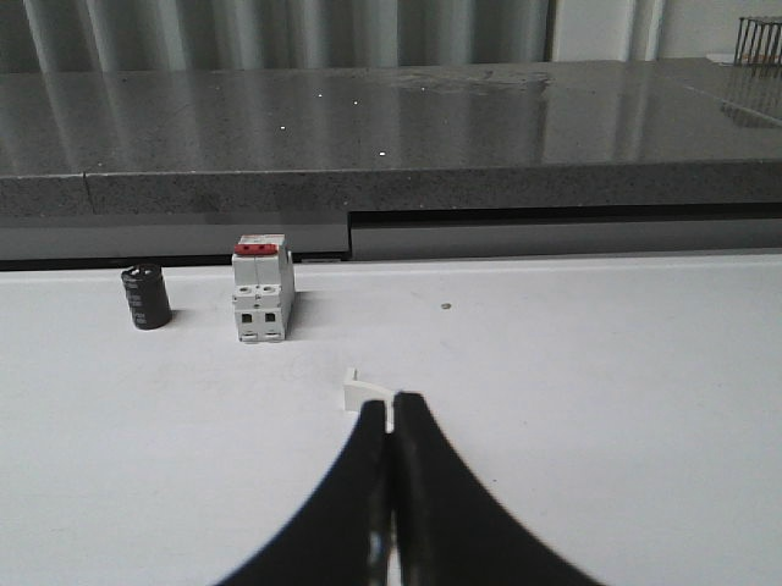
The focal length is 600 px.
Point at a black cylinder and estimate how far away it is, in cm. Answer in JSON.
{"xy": [148, 297], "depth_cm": 47.5}
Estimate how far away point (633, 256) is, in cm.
58.3
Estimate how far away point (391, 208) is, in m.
0.547
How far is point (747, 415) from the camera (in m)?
0.383
